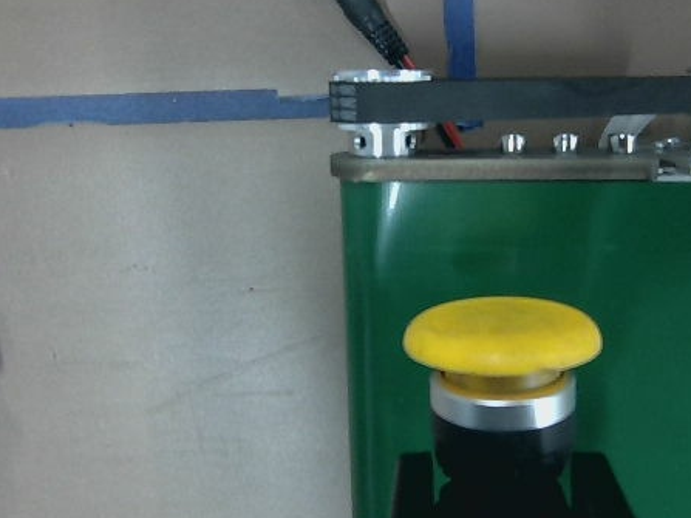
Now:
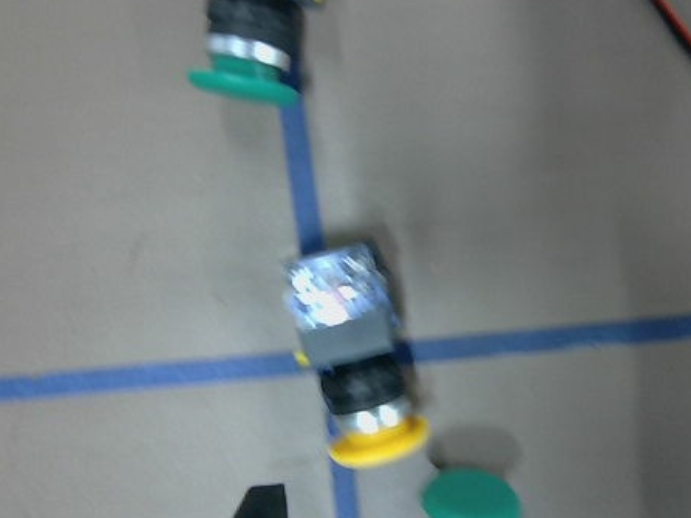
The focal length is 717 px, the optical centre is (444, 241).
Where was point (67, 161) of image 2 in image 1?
out of view
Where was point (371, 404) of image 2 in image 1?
out of view
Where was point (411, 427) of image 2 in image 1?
out of view
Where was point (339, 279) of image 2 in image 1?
out of view
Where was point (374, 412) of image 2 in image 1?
out of view
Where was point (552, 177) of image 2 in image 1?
out of view
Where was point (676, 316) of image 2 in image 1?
[170, 93]
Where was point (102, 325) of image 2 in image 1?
out of view
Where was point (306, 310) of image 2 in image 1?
out of view
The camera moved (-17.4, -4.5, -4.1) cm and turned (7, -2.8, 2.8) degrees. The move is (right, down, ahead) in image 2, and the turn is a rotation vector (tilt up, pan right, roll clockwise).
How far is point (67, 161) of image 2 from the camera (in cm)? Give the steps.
Same point in image 1: out of view, so can't triangulate
Estimated depth ≈ 27.9 cm
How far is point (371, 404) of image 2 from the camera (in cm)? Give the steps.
Same point in image 1: out of view, so can't triangulate
Estimated depth ≈ 25.9 cm
